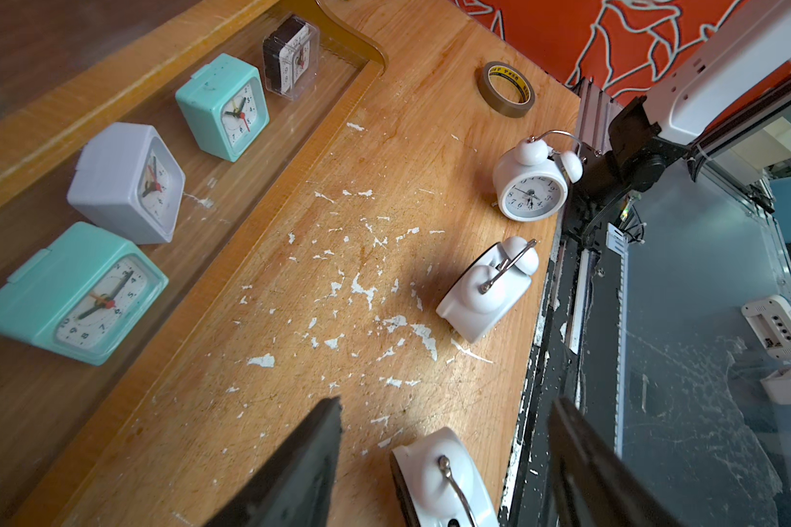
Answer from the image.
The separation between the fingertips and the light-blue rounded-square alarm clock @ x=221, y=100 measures 26.8 cm.
